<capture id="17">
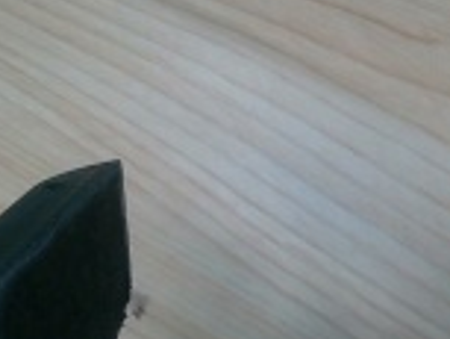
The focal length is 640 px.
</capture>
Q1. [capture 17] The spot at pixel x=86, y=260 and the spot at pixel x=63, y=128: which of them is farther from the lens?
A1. the spot at pixel x=63, y=128

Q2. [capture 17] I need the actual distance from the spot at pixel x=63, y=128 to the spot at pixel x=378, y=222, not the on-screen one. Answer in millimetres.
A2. 87 mm

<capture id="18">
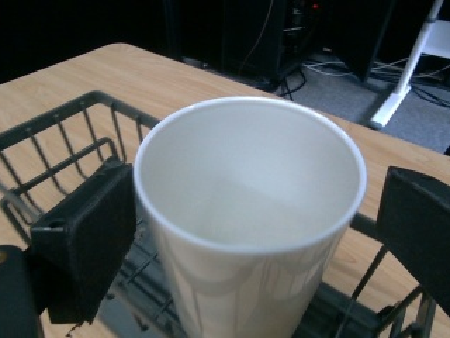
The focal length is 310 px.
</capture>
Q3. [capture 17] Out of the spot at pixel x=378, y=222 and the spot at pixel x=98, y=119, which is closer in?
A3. the spot at pixel x=378, y=222

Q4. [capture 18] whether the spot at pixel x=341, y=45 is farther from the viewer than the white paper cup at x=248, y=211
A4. yes

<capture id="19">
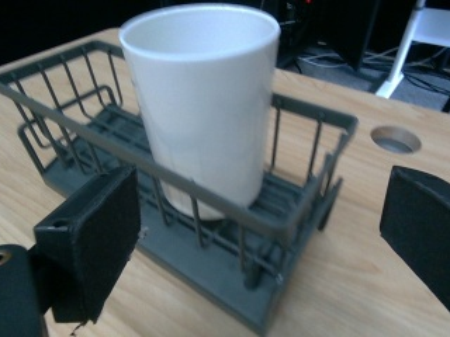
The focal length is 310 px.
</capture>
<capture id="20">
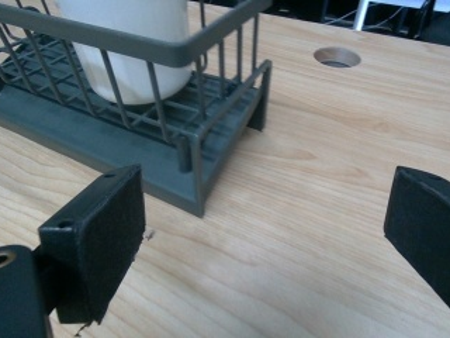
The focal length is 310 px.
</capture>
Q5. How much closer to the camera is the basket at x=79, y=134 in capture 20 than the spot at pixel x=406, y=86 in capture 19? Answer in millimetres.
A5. 1410 mm

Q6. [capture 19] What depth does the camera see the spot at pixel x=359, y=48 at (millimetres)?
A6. 1501 mm

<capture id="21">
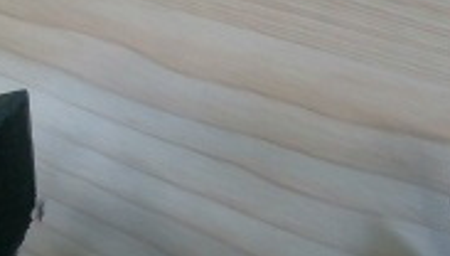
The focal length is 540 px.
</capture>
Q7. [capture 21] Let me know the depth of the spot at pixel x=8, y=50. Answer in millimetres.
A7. 133 mm

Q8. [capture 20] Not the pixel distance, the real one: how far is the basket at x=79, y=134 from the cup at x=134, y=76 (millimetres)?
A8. 78 mm

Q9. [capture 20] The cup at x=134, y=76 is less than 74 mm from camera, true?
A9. no

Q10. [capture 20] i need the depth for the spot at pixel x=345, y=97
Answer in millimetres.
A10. 271 mm

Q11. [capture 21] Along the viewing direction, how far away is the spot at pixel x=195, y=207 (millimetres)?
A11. 115 mm

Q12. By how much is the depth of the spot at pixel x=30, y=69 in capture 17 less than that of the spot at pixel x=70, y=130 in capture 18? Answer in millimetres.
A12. 170 mm

